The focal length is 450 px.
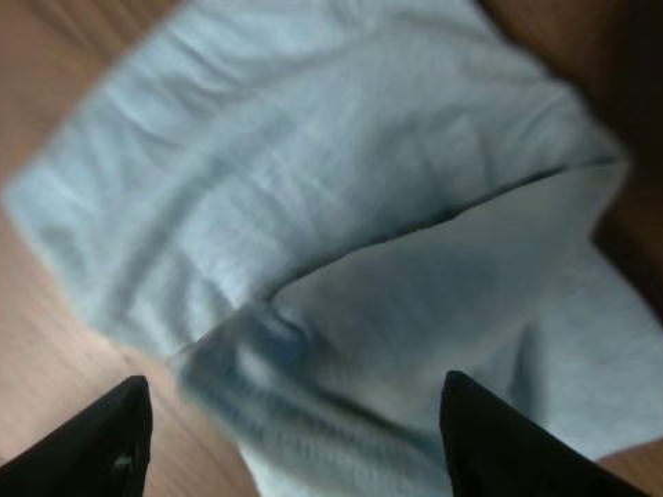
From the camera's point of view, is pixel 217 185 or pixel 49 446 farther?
pixel 217 185

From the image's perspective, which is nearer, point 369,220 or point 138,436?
point 138,436

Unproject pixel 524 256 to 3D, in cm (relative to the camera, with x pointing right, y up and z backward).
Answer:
(6.7, -0.3, -16.2)

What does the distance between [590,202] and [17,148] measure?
0.732 ft

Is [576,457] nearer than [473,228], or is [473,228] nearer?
[576,457]

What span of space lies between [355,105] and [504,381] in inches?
4.62

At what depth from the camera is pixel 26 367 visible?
0.648 ft

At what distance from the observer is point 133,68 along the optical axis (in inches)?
6.60

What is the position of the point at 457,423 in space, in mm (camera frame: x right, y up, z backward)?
(24, -34, -88)

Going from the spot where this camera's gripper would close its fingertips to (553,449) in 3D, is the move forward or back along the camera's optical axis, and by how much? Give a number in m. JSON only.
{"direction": "back", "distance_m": 0.029}

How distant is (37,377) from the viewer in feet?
0.651

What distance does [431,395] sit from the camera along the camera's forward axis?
0.173 meters

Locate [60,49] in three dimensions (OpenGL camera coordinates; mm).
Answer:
(-107, 79, -167)

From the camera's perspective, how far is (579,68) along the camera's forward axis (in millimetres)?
164

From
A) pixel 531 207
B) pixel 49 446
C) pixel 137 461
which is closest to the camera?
pixel 49 446

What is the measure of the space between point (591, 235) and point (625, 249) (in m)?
0.019

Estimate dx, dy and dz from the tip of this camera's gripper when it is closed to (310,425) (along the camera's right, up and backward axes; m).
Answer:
(0.000, -0.034, -0.079)

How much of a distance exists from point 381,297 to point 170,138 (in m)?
0.102

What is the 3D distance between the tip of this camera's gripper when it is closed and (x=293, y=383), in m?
0.082

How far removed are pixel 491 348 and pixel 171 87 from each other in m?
0.155

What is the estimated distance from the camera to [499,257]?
0.162m

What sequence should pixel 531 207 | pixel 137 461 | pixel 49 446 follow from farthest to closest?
pixel 531 207
pixel 137 461
pixel 49 446

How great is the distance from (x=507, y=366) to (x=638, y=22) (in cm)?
12.8

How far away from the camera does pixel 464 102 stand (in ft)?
0.530

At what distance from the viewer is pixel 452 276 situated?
16.3cm

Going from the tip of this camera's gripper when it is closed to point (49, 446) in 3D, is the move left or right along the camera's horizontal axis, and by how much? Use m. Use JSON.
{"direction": "left", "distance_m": 0.033}

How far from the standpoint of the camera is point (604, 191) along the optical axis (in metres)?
0.163
